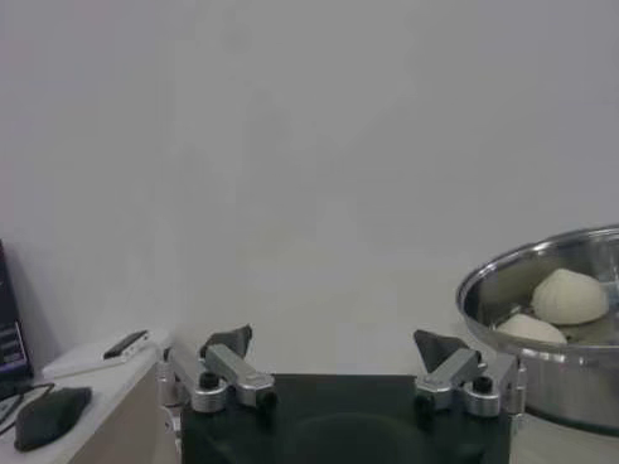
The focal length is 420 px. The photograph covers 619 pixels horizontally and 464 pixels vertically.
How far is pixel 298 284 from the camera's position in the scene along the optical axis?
2.362ft

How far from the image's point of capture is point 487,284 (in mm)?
502

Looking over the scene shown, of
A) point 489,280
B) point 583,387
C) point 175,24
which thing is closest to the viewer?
point 583,387

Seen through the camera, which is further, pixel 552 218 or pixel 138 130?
pixel 138 130

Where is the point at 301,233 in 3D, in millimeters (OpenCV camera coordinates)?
(-12, 3, 704)

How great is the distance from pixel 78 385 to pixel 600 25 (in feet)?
3.11

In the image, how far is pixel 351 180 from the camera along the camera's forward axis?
26.77 inches

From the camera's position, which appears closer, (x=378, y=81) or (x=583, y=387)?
(x=583, y=387)

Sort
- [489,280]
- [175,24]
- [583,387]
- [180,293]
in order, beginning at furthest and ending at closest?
[180,293]
[175,24]
[489,280]
[583,387]

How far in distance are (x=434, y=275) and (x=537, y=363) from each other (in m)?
0.37

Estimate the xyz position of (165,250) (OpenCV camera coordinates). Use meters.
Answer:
(-0.252, 0.032, 0.734)

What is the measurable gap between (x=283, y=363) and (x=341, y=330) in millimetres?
123

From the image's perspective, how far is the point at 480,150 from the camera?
2.134 ft

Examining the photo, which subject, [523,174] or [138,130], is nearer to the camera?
[523,174]

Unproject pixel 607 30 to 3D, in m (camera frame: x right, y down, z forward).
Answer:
(0.440, -0.297, 0.598)

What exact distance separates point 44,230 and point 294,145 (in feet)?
1.57

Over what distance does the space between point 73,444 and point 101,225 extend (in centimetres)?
38.6

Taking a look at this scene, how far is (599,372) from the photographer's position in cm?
28.9

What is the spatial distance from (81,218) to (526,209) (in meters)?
0.76

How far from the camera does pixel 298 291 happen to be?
2.369 feet

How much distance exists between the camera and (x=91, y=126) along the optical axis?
0.71m

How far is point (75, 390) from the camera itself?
1.749 feet

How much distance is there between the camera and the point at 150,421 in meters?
0.71
